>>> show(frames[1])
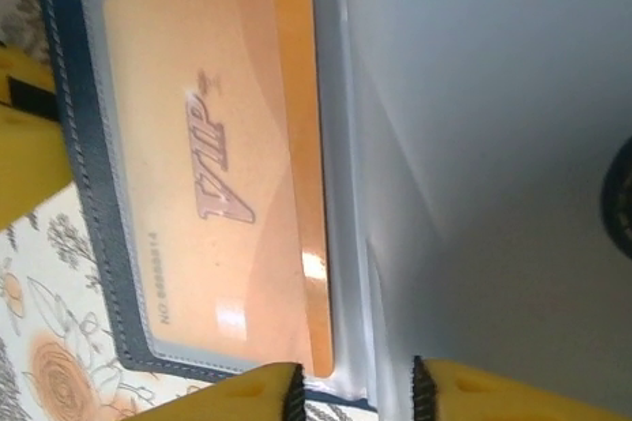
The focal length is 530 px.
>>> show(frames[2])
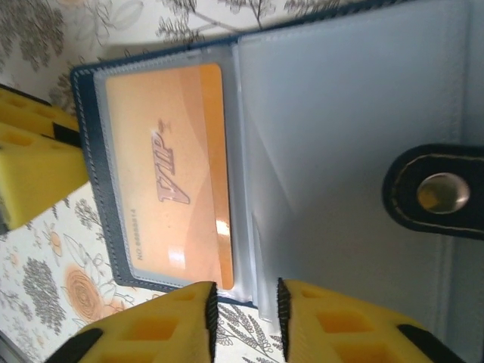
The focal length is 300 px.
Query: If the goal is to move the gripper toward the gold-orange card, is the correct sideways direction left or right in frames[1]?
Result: Left.
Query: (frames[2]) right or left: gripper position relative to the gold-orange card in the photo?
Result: Right.
